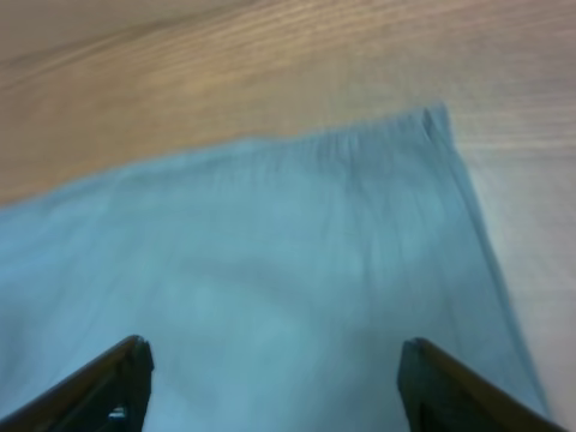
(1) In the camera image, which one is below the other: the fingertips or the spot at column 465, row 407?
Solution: the spot at column 465, row 407
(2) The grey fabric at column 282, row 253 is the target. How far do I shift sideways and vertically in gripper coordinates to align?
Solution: right by 0.004 m and down by 0.068 m
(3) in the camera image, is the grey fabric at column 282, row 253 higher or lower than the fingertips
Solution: higher
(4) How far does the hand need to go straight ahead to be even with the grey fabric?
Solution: 0.166 m
